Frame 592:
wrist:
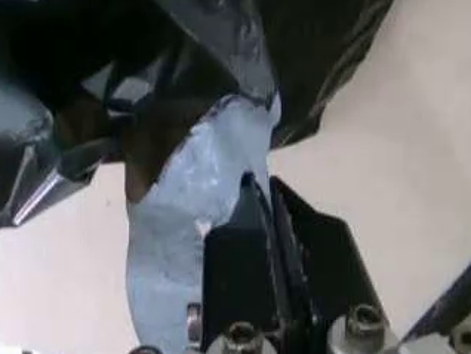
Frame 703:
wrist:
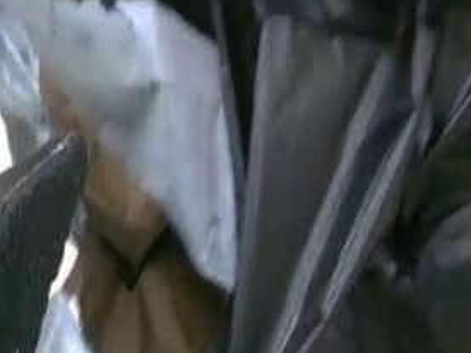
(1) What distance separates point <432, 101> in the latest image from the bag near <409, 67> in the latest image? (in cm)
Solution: 1.7
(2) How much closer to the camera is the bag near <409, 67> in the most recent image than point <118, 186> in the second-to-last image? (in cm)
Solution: 21.9
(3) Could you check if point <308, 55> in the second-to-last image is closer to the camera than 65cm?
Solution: yep
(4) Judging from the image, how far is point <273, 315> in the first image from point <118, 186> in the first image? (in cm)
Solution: 41.9
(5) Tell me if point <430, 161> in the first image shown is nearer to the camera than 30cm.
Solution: nope
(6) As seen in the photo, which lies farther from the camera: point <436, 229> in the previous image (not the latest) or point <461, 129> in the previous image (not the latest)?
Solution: point <436, 229> in the previous image (not the latest)
